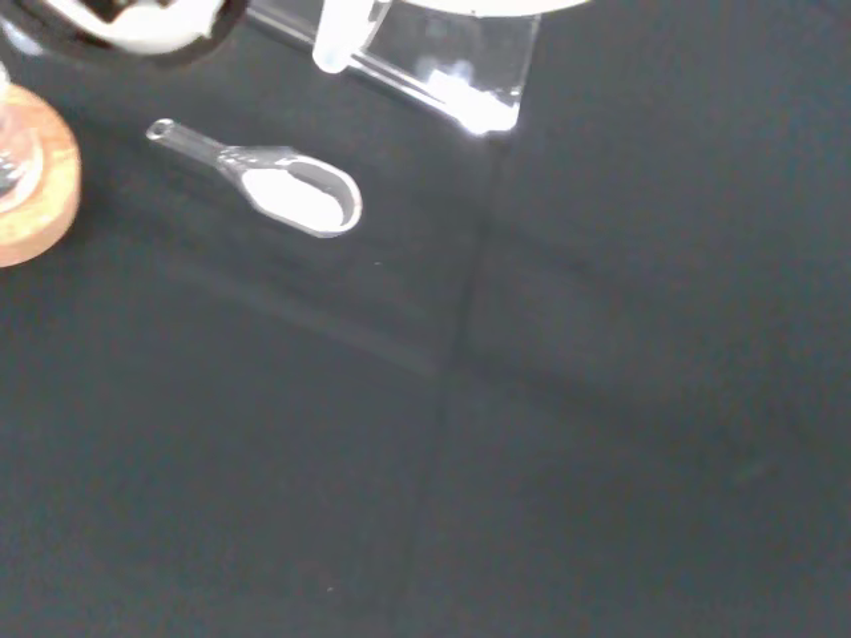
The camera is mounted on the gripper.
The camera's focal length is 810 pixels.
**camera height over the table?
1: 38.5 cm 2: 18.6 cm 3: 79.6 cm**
1

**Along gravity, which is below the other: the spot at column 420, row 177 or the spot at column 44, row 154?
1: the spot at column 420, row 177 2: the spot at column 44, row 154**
1

